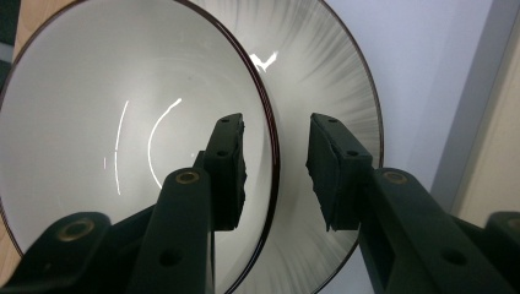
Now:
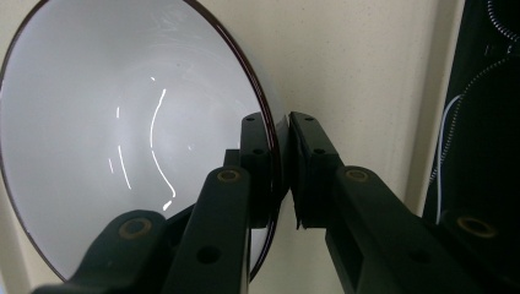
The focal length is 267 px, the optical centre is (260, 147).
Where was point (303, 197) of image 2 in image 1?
on the gripper
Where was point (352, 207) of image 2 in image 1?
on the gripper
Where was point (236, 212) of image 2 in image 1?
on the gripper
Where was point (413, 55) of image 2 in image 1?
out of view
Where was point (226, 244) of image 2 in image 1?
on the gripper
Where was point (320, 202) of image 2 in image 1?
on the gripper
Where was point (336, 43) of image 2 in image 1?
out of view
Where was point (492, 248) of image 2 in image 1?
on the gripper
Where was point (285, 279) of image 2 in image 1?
out of view
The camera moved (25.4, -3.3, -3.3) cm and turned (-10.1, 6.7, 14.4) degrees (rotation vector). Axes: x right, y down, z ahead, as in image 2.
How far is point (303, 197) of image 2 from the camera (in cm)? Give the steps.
Match in image 1: it moves with the camera, so can't triangulate
Depth ≈ 8.1 cm
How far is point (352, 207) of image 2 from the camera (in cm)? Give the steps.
Match in image 1: it moves with the camera, so can't triangulate
Depth ≈ 6.3 cm
